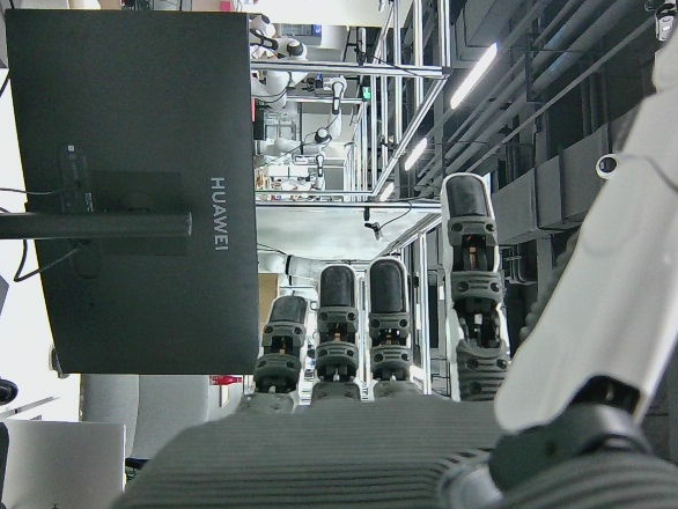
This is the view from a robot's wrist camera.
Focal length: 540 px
Q: Roughly how far is the spot at (37, 24) from the spot at (97, 241) in the actual scene, in meters?
A: Looks like 0.292 m.
Q: Compare the spot at (97, 241) with the spot at (667, 91): which one is closer to the camera?
A: The nearer one is the spot at (667, 91).
Q: Which of the spot at (8, 460) or the spot at (37, 24) is the shorter distance from the camera?
A: the spot at (37, 24)
Q: Which one is more distant from the lens: the spot at (474, 494) or the spot at (640, 498)?
A: the spot at (474, 494)
Q: From this vantage point, how far off is the spot at (297, 326), in meters?
A: The spot at (297, 326) sits about 0.219 m away.
Q: I need the actual distance from the spot at (667, 91) to the spot at (297, 326), not the on-screen one. Measure in meters.
A: Around 0.157 m.
Q: Kindly provide the distance between the spot at (8, 460) and the spot at (474, 494). Measure in meters.
A: They're about 0.931 m apart.
